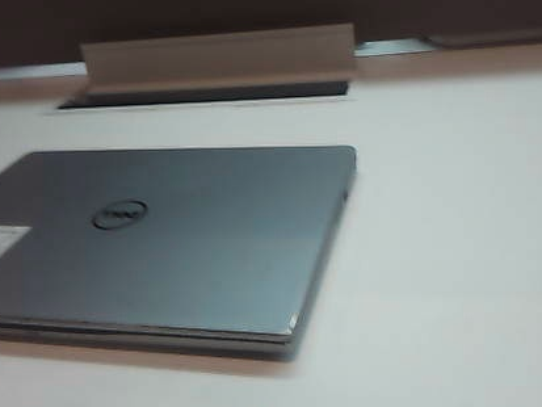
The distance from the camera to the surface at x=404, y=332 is 32.6 cm.
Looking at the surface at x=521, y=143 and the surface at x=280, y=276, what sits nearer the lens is the surface at x=280, y=276.
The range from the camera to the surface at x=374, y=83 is 67.5 cm.
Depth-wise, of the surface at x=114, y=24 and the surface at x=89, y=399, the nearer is the surface at x=89, y=399.
